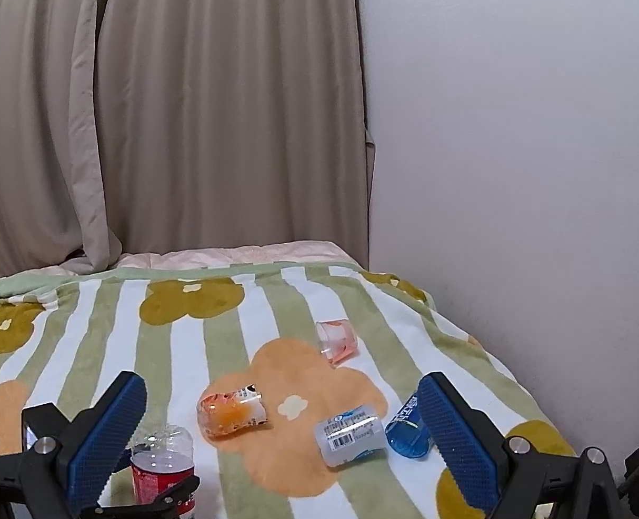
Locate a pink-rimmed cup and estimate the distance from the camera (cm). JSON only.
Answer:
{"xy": [336, 340], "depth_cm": 53.1}

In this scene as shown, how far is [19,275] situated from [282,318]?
878 mm

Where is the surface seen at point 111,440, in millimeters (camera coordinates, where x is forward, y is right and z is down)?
(70, -60, 53)

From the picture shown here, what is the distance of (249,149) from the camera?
3.575ft

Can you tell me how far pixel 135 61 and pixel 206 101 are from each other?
1.044 feet

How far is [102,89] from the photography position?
78.8cm

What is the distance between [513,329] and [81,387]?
2.812ft

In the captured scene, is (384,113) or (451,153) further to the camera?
(384,113)

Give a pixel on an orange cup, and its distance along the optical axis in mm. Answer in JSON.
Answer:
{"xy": [233, 411], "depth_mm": 361}

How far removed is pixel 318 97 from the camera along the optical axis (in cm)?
108.3

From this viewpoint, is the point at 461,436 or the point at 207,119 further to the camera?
the point at 207,119

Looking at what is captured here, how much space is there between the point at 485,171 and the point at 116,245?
3.489ft

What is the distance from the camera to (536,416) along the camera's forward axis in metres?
0.342

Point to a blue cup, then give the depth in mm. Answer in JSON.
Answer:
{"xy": [408, 430], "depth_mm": 331}

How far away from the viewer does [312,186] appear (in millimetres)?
1196

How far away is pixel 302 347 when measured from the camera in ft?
1.750

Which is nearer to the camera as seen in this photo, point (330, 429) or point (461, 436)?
point (461, 436)

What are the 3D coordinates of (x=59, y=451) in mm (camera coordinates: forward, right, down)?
(52, -66, 49)

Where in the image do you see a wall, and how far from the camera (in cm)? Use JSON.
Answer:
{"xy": [516, 161], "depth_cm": 57.0}

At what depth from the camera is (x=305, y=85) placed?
107.2 cm

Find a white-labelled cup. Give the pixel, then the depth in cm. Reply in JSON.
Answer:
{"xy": [348, 438], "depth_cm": 31.4}

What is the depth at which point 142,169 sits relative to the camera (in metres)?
0.979
